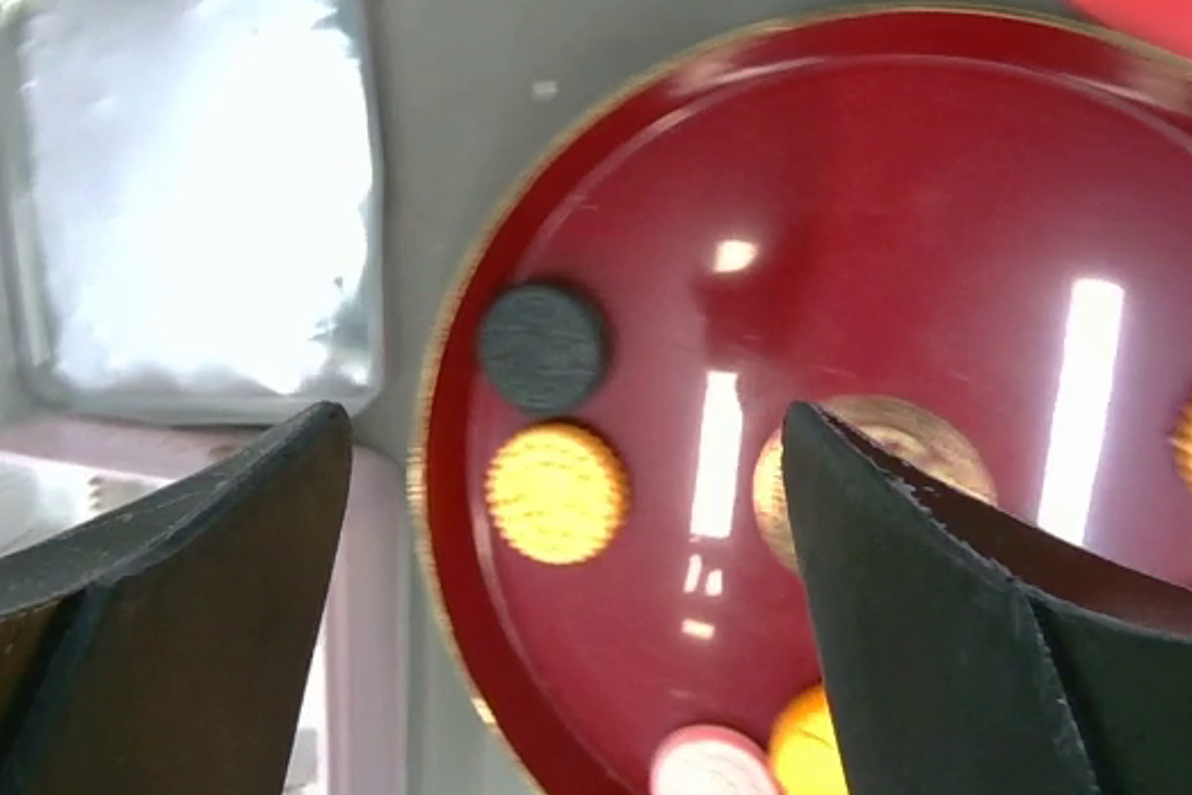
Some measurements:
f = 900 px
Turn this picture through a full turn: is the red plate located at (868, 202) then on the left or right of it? right
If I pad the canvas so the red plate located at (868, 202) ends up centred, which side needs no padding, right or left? left
